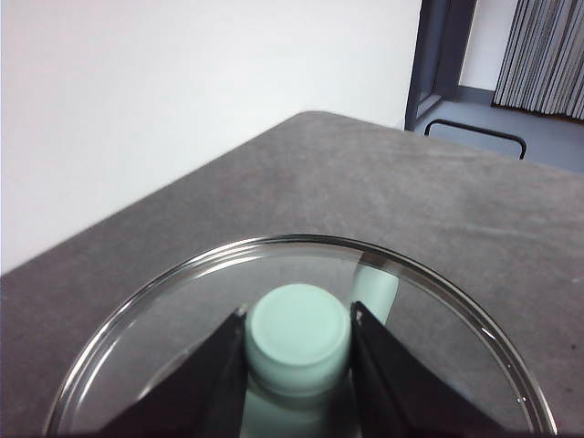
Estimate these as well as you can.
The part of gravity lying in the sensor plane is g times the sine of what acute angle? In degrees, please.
54
